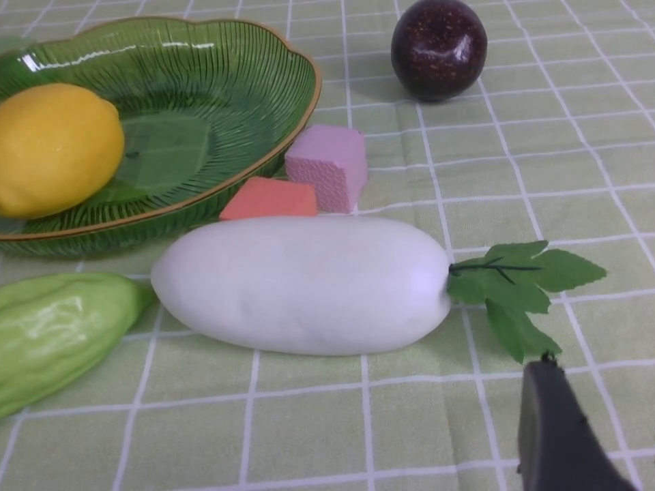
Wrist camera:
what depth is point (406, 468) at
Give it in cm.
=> 23.0
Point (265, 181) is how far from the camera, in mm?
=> 317
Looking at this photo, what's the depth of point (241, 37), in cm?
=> 44.7
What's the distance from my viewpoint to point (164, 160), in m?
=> 0.402
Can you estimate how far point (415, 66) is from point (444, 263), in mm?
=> 191
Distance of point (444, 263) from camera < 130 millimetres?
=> No.
